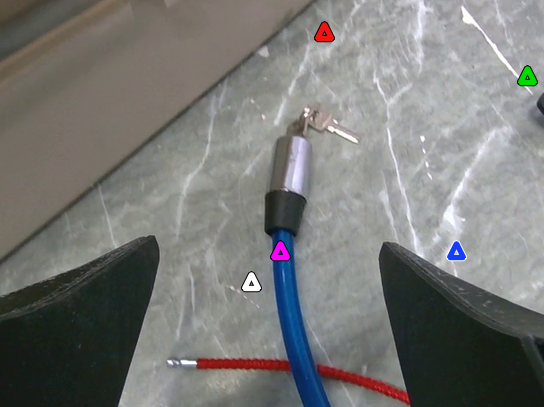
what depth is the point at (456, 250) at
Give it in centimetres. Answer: Around 23.1 cm
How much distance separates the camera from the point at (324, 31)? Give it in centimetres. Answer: Around 30.7 cm
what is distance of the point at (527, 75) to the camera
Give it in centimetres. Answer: Around 29.2 cm
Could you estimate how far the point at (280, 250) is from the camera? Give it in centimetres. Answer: Around 21.3 cm
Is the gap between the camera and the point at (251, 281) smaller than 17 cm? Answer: Nope
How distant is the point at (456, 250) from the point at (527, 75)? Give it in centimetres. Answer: Around 16.6 cm
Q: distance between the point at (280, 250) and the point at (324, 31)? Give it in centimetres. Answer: Around 19.1 cm
